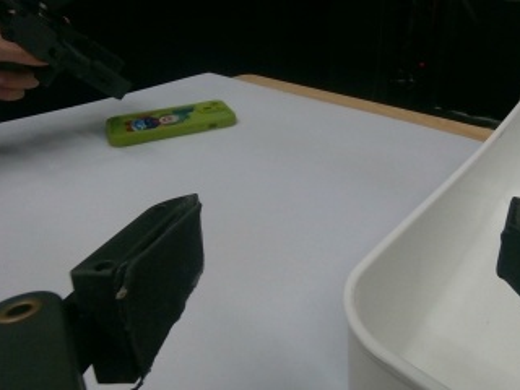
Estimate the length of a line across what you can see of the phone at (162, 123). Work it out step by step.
Real span ≈ 14.8 cm
Endpoints: (108, 133), (233, 112)
Apparent span = √((233 - 108)² + (133 - 112)²) = 127 px
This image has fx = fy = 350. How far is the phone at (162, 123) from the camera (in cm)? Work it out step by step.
Distance = focal length × real span / apparent span = 350 × 14.8 / 127 = 40.8 cm
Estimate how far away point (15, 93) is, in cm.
37.2
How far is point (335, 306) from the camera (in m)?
0.21
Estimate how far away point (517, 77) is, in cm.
187.3
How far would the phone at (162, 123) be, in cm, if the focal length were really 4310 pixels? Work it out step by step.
Distance = focal length × real span / apparent span = 4310 × 14.8 / 127 = 502.3 cm
